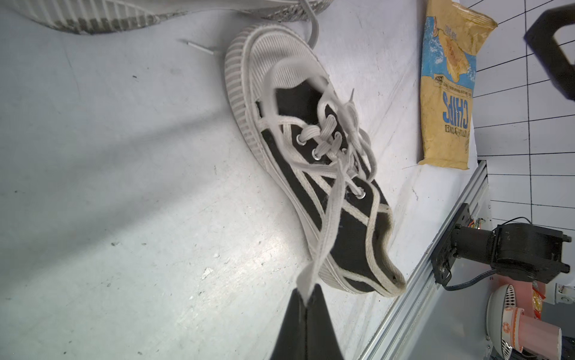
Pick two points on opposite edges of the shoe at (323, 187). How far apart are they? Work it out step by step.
Physical span ~ 22.2 cm
Edge pixels: (263, 24), (362, 293)
Span in pixels = sqrt((362 - 263)**2 + (293 - 24)**2) = 287 px
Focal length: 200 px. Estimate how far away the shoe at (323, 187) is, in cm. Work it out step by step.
Depth = focal length * physical span / span in pixels = 200 * 22.2 / 287 = 15.5 cm
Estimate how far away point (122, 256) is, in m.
0.13
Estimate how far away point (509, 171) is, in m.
0.53
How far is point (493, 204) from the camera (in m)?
0.59
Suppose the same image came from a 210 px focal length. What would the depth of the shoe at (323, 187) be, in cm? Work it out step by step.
Depth = focal length * physical span / span in pixels = 210 * 22.2 / 287 = 16.2 cm
